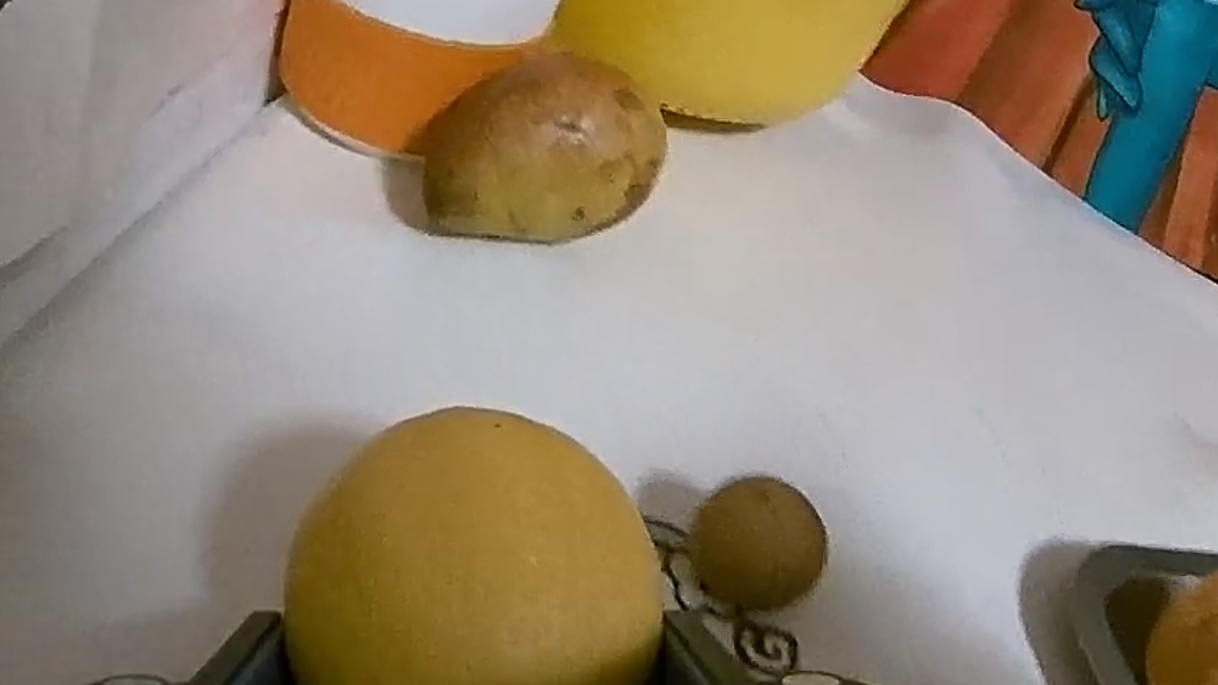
**In top-left-origin pixel coordinates, is the y of the greenish-brown fruit seen at x=550, y=151 minus the y of the large yellow citrus fruit seen at x=471, y=586 negative or positive?**
Negative

**Starting from the middle of the photo, should the arm slide right or left to touch the metal tray seen at x=1118, y=592?**
Right

